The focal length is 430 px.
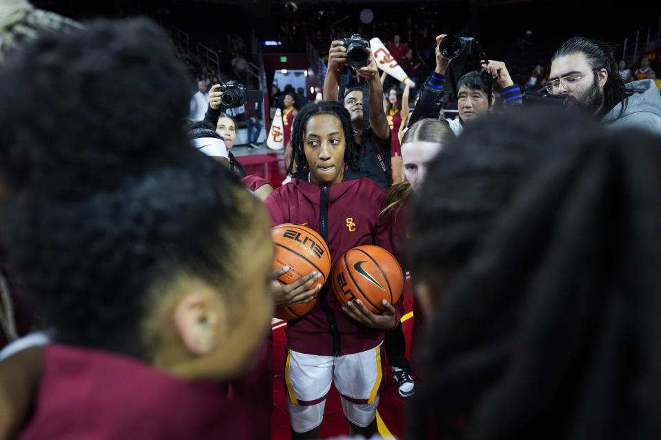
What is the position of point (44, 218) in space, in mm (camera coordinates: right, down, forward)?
(-393, -1, 587)

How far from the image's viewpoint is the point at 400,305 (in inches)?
84.0

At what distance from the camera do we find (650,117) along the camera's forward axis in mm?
2148

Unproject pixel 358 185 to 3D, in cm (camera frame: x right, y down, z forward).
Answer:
(14, -17, 214)

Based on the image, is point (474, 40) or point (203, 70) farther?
point (203, 70)

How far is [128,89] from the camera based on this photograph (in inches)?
22.6

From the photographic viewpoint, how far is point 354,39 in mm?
2564

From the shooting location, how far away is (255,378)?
3.59 ft

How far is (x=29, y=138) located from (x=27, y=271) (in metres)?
0.20

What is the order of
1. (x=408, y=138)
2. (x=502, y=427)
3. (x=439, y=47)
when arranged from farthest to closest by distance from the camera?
(x=439, y=47), (x=408, y=138), (x=502, y=427)

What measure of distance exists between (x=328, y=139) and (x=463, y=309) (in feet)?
5.54

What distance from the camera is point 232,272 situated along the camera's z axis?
70 cm

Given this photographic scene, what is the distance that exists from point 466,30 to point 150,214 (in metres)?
19.6

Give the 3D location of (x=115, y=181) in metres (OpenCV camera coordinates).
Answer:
(-0.30, -0.05, 0.60)

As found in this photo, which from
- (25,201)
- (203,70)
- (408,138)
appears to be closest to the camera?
(25,201)

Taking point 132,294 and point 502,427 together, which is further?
point 132,294

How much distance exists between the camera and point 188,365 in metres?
0.68

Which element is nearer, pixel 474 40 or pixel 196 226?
pixel 196 226

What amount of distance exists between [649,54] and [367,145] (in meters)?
12.6

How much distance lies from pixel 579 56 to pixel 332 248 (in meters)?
1.78

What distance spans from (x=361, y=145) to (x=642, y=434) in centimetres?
255

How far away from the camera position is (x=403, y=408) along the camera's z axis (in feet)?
8.55

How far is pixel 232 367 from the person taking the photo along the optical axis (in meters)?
0.73
